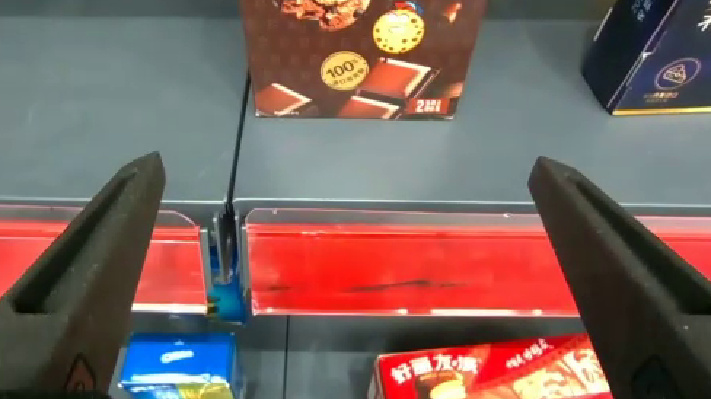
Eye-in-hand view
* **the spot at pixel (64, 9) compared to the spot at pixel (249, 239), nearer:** spot at pixel (249, 239)
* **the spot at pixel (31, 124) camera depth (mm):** 206
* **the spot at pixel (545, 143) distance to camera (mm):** 217
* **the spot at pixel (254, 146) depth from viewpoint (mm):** 206
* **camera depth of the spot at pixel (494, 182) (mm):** 200
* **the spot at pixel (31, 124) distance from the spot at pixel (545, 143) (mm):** 233
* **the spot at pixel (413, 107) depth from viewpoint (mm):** 216
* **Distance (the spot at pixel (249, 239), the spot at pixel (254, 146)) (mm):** 44
